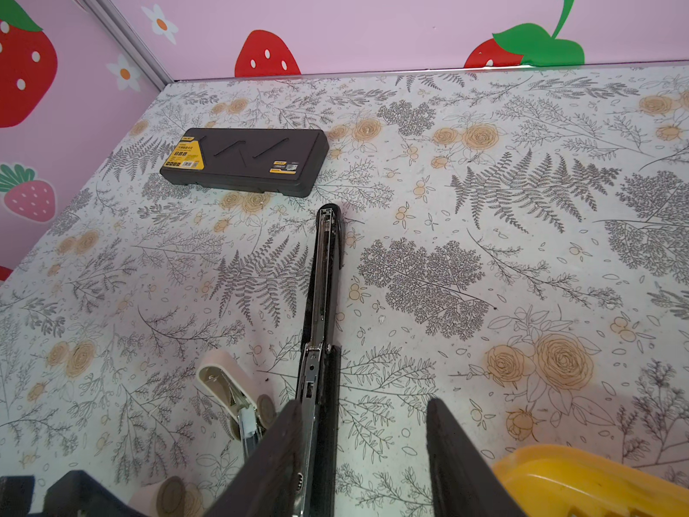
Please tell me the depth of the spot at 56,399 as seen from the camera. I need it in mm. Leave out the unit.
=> 346
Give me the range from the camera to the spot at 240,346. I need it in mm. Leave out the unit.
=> 304
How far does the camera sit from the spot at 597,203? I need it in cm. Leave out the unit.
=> 25.5
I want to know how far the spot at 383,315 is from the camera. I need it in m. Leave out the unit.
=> 0.273
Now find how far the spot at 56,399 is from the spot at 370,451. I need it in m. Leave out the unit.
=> 0.357
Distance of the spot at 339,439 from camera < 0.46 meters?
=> Yes.
